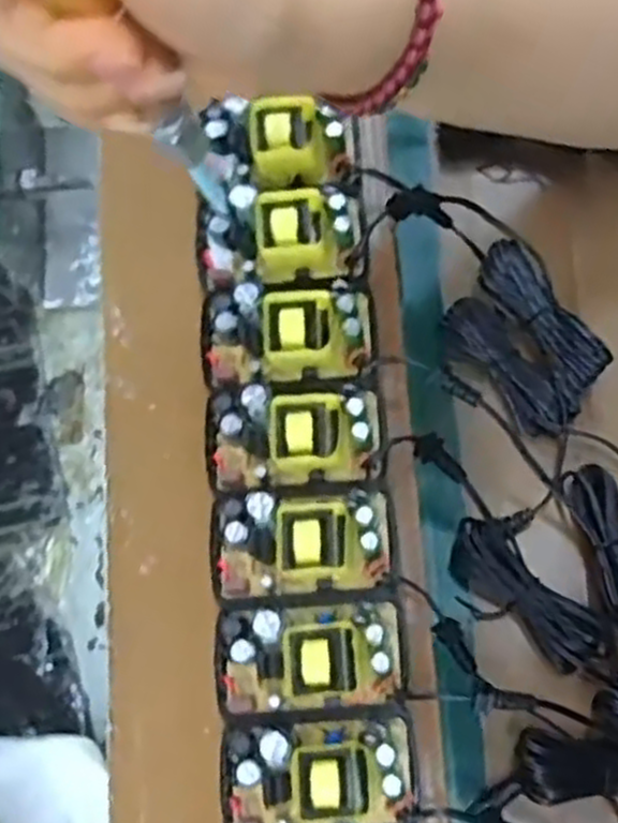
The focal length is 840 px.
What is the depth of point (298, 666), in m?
0.293
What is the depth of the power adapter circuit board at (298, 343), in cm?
33.3
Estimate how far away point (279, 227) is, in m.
0.328
